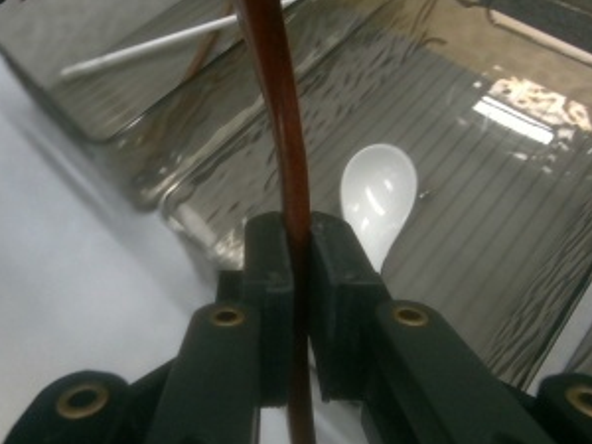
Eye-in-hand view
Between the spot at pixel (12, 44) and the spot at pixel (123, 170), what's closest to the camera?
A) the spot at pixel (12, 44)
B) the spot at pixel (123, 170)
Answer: B
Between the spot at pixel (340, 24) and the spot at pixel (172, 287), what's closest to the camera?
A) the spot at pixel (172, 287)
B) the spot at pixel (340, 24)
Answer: A
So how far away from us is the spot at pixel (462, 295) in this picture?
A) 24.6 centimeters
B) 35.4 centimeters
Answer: A
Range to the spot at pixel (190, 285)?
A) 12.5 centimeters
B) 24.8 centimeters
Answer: B
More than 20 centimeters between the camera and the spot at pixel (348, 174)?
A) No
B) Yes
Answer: B
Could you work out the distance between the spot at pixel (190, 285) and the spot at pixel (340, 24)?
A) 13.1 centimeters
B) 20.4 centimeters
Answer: B
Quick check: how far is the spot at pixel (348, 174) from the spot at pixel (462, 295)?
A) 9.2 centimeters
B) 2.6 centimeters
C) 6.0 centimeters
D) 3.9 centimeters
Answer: A
